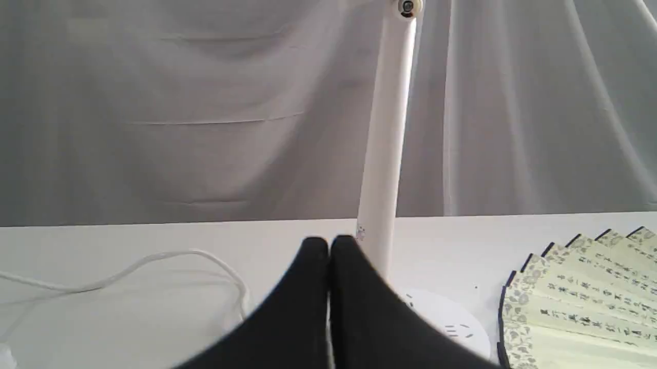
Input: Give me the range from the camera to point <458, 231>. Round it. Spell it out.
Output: sixty-nine centimetres
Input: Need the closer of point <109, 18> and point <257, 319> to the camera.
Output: point <257, 319>
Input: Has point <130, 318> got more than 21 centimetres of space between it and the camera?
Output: yes
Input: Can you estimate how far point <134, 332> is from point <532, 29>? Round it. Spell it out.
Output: one hundred twenty-six centimetres
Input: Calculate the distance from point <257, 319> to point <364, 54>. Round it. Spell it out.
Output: one hundred thirty-seven centimetres
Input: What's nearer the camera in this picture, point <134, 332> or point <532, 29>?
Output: point <134, 332>
